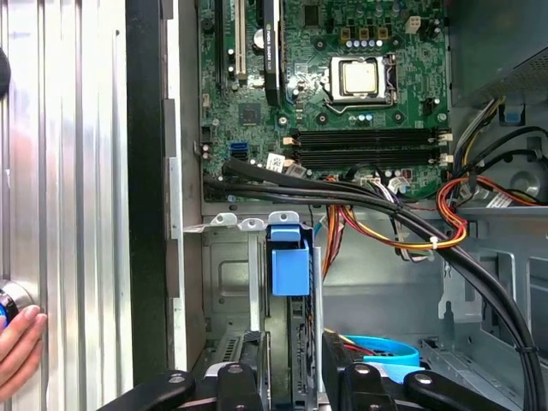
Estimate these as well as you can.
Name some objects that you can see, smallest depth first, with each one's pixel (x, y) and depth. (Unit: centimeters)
blue plastic latch: [291, 233]; 18.8 cm
blue plastic latch: [290, 267]; 19.2 cm
black cable bundle: [293, 190]; 26.0 cm
orange and yellow wire: [445, 211]; 29.3 cm
black cable bundle: [501, 141]; 31.1 cm
black RAM module slot: [314, 160]; 32.3 cm
black RAM module slot: [333, 139]; 32.6 cm
green motherboard: [348, 68]; 32.8 cm
black RAM module slot: [220, 64]; 33.0 cm
blue plastic latch: [511, 117]; 33.9 cm

